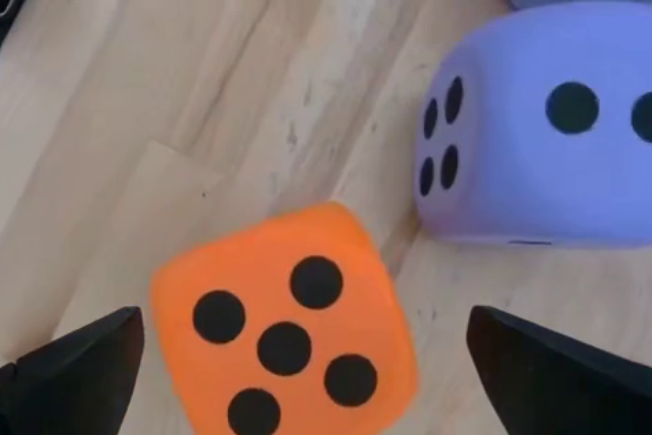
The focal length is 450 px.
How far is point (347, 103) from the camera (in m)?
0.222
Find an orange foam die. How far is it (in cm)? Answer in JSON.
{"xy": [284, 338], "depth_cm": 14.0}
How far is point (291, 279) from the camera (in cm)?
14.1
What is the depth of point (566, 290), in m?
0.219
